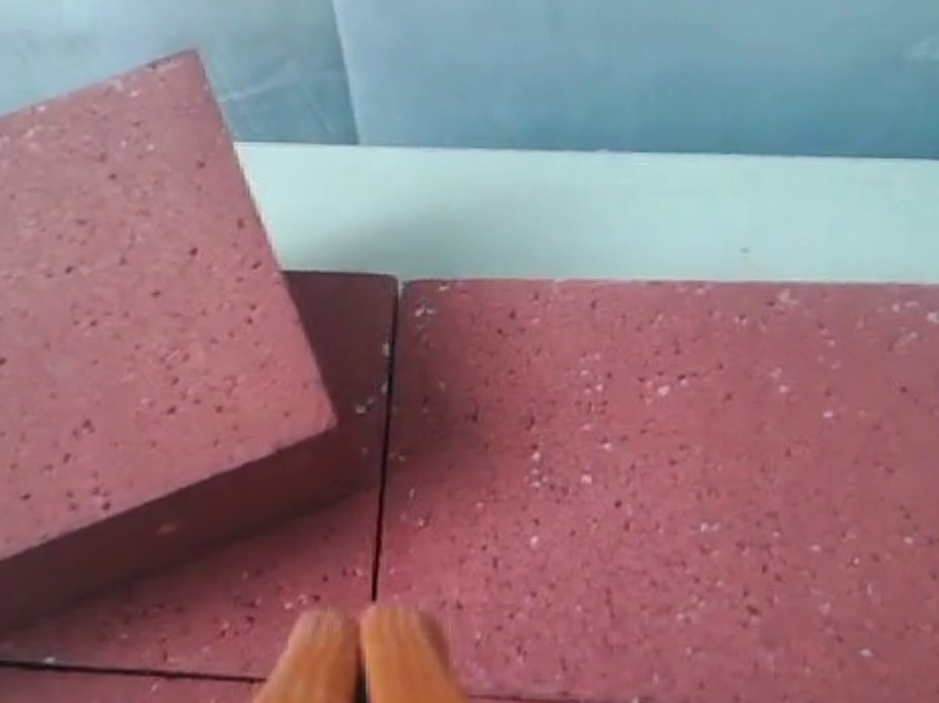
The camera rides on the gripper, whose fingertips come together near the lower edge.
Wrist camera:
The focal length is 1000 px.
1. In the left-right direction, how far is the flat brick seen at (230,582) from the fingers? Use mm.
left: 35 millimetres
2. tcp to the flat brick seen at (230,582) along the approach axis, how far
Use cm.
~13.5 centimetres
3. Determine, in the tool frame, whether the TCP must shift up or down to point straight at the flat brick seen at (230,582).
down
